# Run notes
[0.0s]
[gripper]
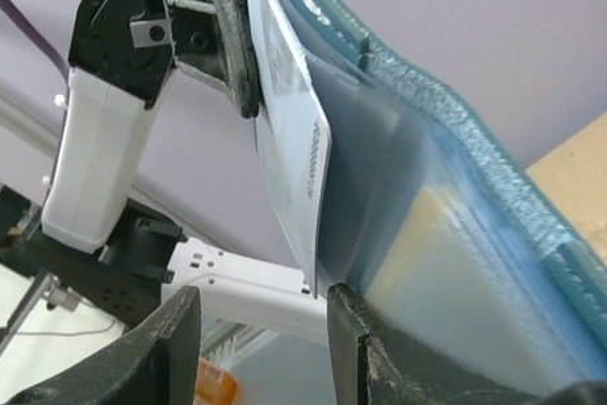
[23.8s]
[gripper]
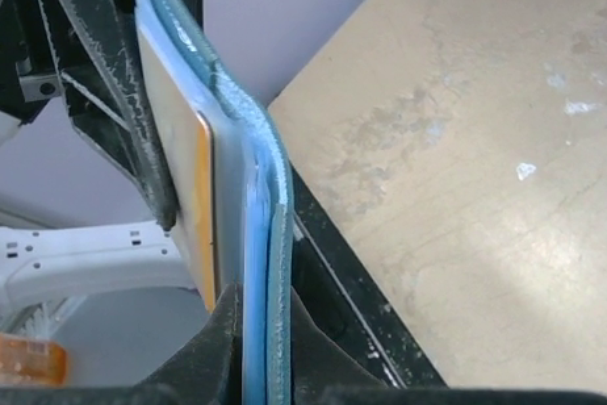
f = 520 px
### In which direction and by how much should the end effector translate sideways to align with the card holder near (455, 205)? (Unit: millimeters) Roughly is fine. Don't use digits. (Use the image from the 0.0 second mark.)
Twenty-nine millimetres right

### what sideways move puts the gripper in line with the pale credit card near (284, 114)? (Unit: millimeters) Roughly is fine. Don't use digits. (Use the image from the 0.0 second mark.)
Five millimetres right

